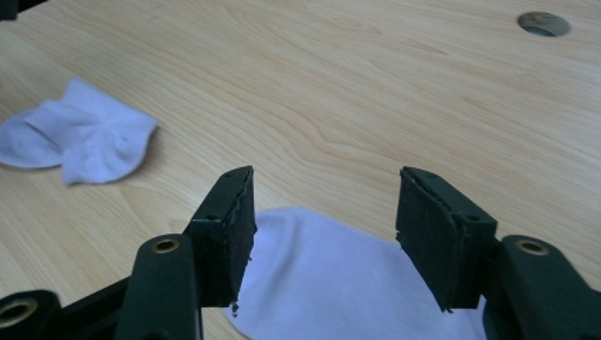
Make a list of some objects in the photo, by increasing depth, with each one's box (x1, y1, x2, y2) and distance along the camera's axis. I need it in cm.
- white sock: [225, 208, 485, 340]; 17.8 cm
- white sock: [0, 79, 157, 184]; 24.8 cm

